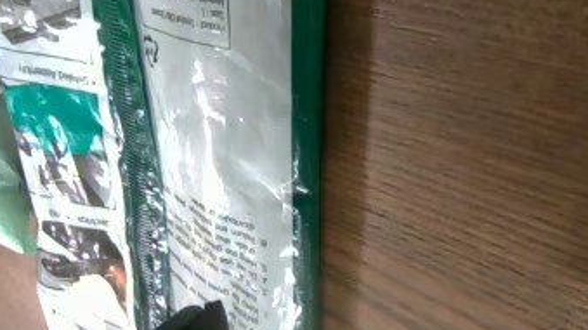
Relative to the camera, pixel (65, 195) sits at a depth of 0.197 m.
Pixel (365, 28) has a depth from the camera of 0.120 m.
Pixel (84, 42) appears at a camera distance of 0.164 m.
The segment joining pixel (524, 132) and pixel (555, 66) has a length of 0.014 m.
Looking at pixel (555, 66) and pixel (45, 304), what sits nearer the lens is pixel (555, 66).
